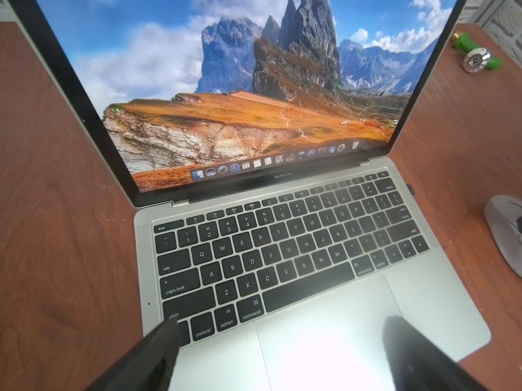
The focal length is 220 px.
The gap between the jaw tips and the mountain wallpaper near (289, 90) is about sixteen centimetres.
